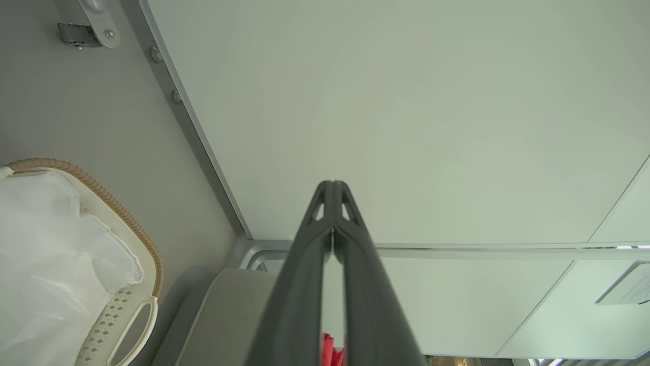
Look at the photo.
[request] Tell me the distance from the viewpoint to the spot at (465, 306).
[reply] 104.3 cm
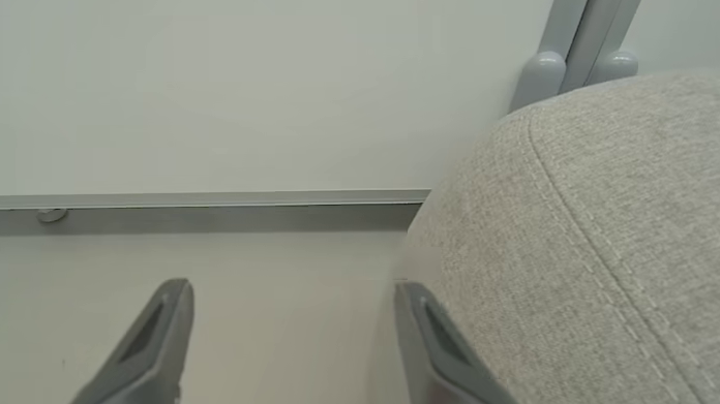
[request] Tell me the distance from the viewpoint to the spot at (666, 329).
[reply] 14.6 cm
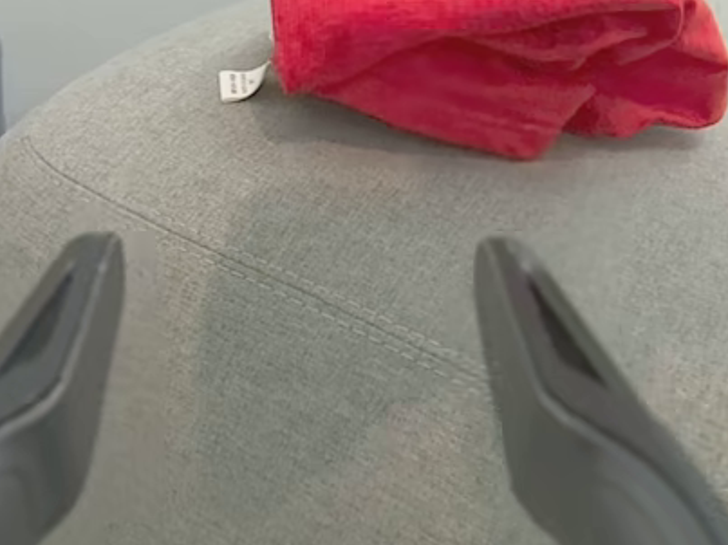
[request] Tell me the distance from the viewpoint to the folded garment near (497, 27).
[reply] 34.4 cm
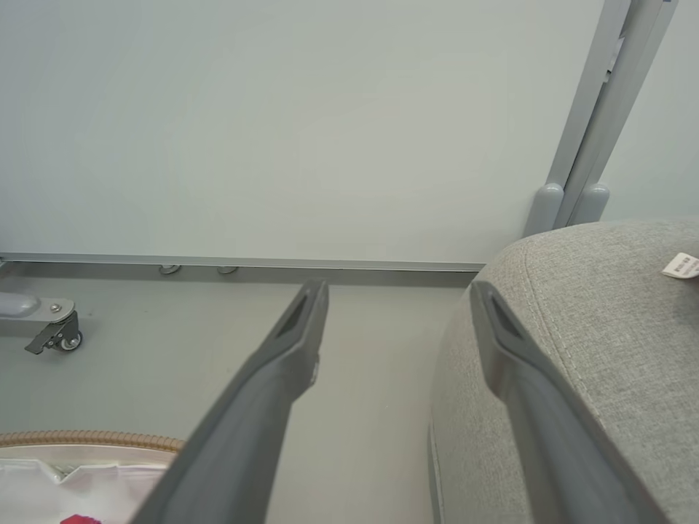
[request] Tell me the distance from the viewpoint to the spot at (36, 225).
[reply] 62.3 cm
